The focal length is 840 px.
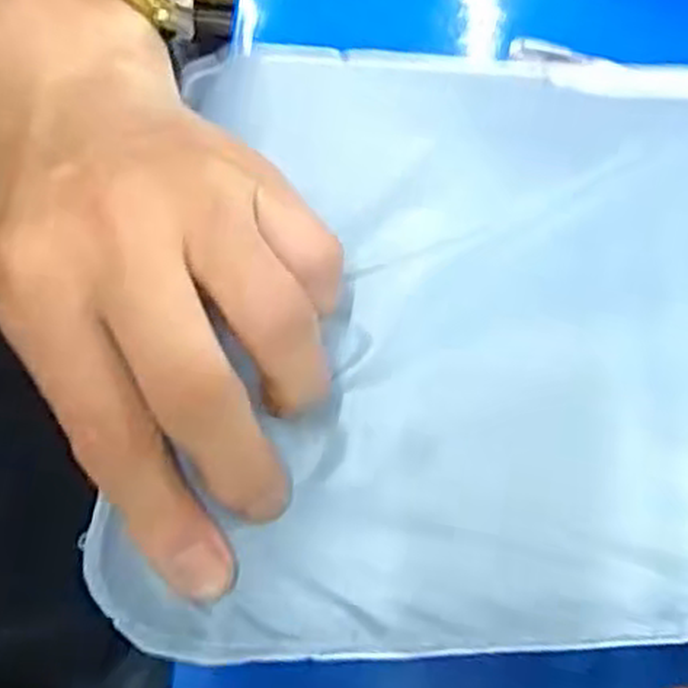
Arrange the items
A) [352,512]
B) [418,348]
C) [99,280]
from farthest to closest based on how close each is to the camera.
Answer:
1. [418,348]
2. [352,512]
3. [99,280]

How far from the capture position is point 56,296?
20.2cm

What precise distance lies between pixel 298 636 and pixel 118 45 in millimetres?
175

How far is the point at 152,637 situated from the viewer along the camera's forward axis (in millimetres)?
219

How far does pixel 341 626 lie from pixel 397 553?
0.023m

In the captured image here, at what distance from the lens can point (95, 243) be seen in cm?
20.2

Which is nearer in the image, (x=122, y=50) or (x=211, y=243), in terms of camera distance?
(x=211, y=243)

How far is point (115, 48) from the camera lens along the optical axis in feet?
0.843

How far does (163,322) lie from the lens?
0.198 meters

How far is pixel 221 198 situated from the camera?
0.219m

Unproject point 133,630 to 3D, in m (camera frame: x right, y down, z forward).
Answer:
(-0.051, 0.072, 0.221)

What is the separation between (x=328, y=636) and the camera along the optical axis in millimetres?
216

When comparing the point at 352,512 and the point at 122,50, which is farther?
the point at 122,50

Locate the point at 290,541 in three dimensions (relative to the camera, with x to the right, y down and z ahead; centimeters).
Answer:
(-1.3, 5.2, 22.5)

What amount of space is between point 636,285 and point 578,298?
0.063ft

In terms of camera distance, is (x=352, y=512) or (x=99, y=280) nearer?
(x=99, y=280)

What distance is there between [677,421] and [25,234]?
6.78 inches

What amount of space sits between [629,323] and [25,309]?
16.3 cm

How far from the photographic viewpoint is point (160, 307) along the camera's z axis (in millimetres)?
199

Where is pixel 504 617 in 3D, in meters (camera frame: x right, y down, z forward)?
(0.041, 0.070, 0.210)

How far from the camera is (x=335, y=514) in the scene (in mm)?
227

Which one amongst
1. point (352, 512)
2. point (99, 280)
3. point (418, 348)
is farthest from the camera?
point (418, 348)

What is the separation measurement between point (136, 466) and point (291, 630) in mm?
57
